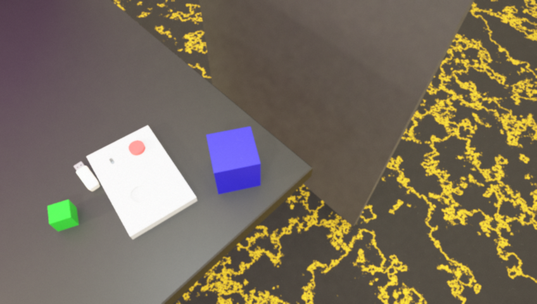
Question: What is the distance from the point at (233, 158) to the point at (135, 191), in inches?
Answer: About 5.8 inches

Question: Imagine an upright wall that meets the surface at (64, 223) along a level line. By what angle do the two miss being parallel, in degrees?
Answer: About 0 degrees

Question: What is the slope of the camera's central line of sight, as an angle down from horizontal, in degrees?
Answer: About 58 degrees

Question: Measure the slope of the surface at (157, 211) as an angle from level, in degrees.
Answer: About 0 degrees

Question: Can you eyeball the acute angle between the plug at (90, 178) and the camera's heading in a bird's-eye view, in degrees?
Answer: About 43 degrees

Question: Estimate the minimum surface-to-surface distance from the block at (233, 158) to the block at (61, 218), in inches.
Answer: About 7.3 inches

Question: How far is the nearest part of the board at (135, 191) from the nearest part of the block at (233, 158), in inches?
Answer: About 1.2 inches

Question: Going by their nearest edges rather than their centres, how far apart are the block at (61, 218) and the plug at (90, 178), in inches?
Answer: About 1.1 inches

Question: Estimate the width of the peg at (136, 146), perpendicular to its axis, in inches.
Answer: About 0.9 inches

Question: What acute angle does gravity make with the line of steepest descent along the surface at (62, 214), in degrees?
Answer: About 90 degrees

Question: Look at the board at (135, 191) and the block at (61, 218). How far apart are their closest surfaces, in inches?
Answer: About 1.7 inches

